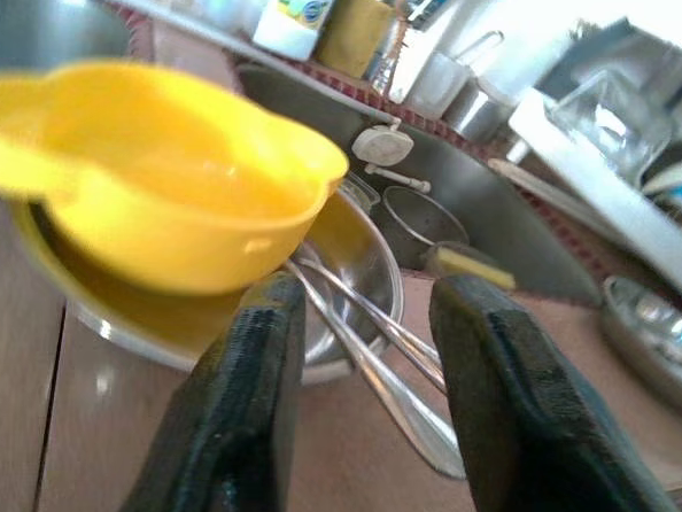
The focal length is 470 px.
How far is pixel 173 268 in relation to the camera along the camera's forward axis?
5.91 inches

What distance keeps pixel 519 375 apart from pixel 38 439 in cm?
13.0

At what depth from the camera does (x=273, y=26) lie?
479mm

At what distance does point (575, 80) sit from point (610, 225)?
0.251m

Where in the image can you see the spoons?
[387,385]

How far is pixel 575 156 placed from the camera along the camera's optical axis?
568 mm

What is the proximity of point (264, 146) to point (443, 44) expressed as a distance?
1.452ft

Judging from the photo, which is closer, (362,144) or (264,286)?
(264,286)

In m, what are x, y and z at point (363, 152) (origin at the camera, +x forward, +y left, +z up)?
(0.594, -0.029, 0.133)

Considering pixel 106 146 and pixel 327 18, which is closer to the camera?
pixel 106 146

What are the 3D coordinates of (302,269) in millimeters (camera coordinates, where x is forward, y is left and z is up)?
(214, 18, -6)

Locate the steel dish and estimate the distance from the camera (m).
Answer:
(359, 271), 0.235 m

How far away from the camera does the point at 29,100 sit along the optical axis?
5.82 inches

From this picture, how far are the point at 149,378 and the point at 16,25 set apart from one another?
40.8cm

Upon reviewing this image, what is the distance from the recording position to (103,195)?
0.442ft

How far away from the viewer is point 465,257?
52.4 cm

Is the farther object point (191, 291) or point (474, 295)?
point (191, 291)

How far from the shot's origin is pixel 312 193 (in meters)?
0.199

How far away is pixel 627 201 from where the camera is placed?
50.8cm
